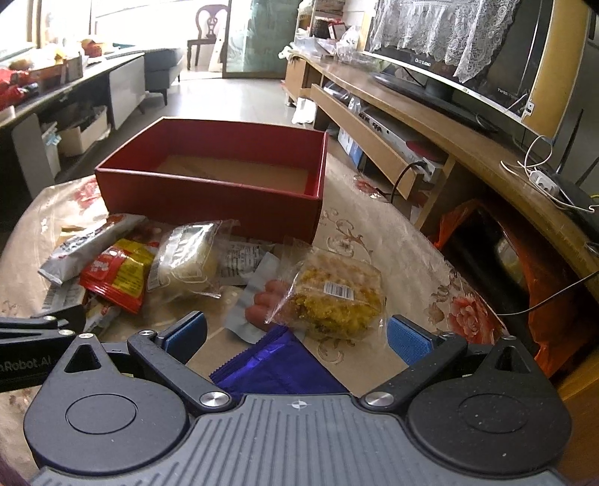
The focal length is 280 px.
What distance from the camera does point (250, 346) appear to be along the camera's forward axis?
0.227 m

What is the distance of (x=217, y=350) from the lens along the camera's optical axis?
219 millimetres

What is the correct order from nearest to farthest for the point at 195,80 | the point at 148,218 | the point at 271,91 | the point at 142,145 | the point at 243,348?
1. the point at 243,348
2. the point at 148,218
3. the point at 142,145
4. the point at 271,91
5. the point at 195,80

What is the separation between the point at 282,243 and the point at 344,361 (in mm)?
145

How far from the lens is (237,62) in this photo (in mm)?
2197

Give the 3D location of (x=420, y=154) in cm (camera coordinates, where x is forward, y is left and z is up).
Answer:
(45.4, -22.1, 18.0)

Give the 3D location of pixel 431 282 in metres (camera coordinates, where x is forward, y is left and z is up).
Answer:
(0.304, -0.157, -0.035)

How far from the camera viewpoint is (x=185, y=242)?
23.3 centimetres

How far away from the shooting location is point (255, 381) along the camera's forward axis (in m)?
0.193

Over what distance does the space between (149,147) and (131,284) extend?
259 mm

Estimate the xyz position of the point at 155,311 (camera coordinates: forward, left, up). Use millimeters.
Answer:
(233, 133, -54)

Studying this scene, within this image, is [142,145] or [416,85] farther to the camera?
[416,85]

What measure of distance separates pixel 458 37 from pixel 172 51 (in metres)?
1.558

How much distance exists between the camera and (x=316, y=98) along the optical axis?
0.850 m

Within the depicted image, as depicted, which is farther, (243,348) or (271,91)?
(271,91)

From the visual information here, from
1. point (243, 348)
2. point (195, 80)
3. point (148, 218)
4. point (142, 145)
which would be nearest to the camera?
point (243, 348)

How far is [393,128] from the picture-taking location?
1.788 ft

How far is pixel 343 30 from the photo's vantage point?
1125 millimetres

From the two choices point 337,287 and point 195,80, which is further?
point 195,80

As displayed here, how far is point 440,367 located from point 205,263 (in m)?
0.198

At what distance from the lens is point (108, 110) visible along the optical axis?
83.4 centimetres

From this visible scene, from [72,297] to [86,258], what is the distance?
44 mm

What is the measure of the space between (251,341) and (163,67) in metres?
1.769
